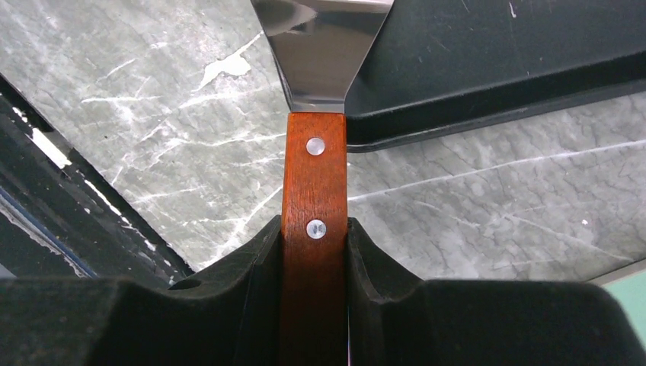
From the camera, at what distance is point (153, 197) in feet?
0.762

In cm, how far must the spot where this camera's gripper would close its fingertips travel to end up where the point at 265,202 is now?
8.6

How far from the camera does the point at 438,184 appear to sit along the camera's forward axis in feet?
0.691

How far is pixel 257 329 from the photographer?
0.079 metres

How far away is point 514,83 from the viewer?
0.181 metres

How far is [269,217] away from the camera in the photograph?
23.0 centimetres

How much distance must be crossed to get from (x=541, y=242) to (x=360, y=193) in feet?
0.412

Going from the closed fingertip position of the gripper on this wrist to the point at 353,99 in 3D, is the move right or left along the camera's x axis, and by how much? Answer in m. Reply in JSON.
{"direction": "right", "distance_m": 0.020}

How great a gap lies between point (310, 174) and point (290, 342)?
0.186 ft

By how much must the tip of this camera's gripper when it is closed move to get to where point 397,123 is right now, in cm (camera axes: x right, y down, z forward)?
(4.6, -5.2, 4.5)

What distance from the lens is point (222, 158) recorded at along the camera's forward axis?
21.7 cm

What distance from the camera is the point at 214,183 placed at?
0.224 m

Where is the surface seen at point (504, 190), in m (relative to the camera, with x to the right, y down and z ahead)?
(0.111, 0.006, 0.208)

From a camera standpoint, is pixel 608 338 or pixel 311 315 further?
pixel 311 315

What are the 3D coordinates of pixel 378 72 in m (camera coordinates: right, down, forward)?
(0.028, -0.062, 0.187)

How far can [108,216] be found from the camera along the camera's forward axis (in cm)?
24.1

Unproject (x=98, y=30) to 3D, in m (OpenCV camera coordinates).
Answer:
(-0.137, -0.089, 0.194)

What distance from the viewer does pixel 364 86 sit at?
19.1cm

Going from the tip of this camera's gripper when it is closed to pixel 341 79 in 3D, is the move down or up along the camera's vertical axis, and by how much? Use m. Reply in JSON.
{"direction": "up", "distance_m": 0.061}

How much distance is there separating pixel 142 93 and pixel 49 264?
0.544 feet

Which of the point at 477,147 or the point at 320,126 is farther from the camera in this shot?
the point at 477,147

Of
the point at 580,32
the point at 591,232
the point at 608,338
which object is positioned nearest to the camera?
the point at 608,338

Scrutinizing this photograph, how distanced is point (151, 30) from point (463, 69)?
0.591ft

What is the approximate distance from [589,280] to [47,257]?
0.400m

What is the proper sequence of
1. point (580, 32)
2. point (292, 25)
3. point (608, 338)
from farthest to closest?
1. point (580, 32)
2. point (292, 25)
3. point (608, 338)

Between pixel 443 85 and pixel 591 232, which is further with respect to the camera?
pixel 591 232

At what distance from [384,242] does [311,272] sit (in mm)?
126
